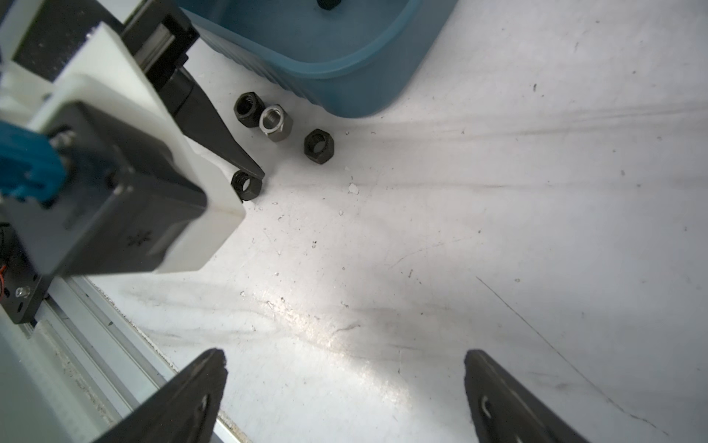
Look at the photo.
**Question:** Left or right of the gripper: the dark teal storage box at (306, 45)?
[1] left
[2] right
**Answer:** 1

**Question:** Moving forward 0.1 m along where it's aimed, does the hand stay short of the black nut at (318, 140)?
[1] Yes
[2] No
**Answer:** 1

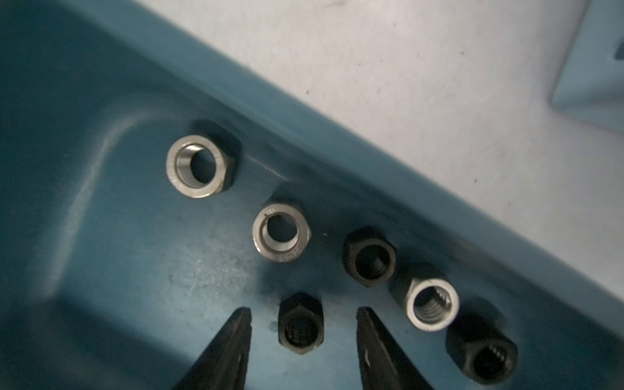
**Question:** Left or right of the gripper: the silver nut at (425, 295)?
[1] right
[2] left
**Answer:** 1

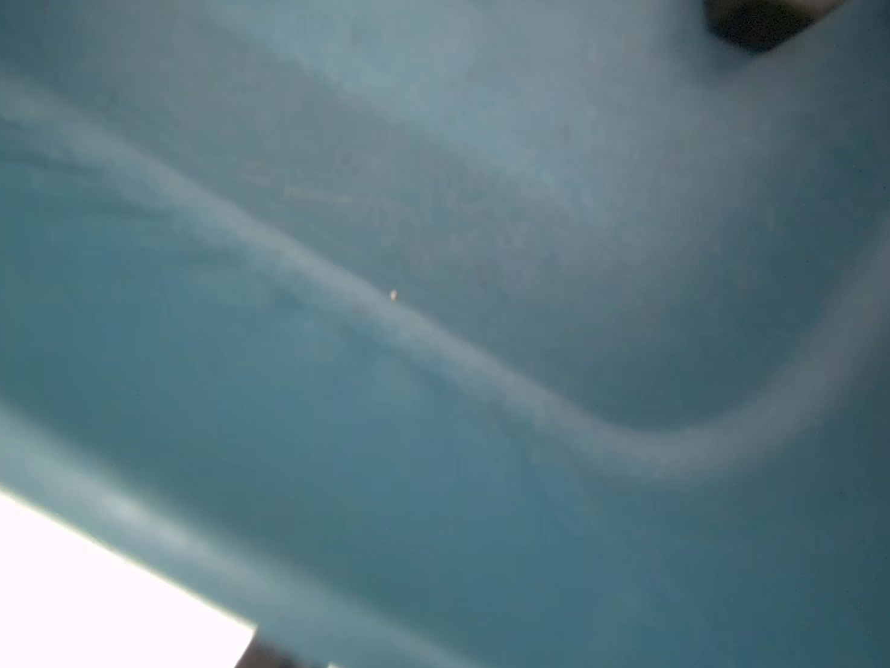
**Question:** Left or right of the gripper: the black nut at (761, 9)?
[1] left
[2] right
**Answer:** 2

